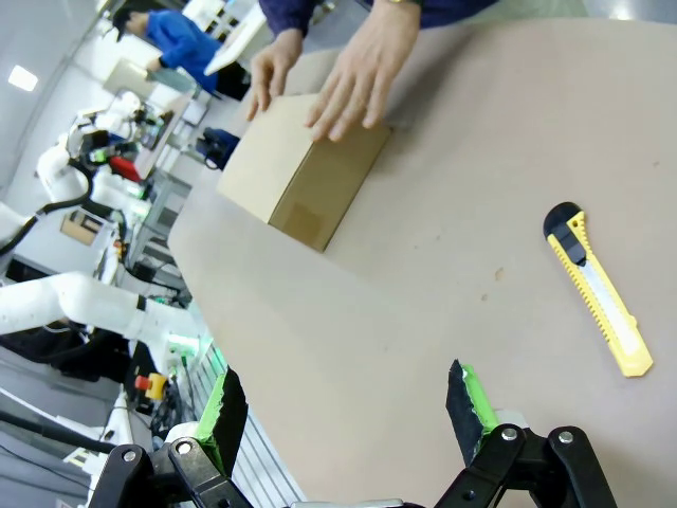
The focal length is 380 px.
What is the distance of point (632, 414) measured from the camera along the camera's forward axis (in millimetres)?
184

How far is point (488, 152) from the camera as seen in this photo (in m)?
0.35

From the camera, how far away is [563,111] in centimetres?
30.0

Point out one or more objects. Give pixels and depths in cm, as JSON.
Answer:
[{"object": "yellow-and-black utility knife", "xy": [598, 291], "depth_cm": 22.9}]

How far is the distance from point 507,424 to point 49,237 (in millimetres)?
5924

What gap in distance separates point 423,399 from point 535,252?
154 millimetres

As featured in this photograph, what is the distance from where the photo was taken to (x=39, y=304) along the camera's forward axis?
2.205 feet

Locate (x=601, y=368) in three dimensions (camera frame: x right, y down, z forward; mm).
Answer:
(179, 72, 213)

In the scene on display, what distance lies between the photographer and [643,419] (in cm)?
17.6

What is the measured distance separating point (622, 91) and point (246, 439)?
0.79 meters

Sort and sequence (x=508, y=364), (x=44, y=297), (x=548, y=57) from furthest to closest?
(x=44, y=297) > (x=548, y=57) > (x=508, y=364)

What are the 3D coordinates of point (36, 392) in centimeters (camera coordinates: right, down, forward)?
(-308.5, 131.6, 289.3)

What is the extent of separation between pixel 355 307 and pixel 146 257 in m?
2.34

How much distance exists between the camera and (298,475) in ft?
1.21

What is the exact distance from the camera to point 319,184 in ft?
1.52

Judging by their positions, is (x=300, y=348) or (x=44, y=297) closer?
(x=300, y=348)

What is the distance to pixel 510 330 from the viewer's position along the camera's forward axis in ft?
0.91

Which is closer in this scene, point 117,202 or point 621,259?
point 621,259
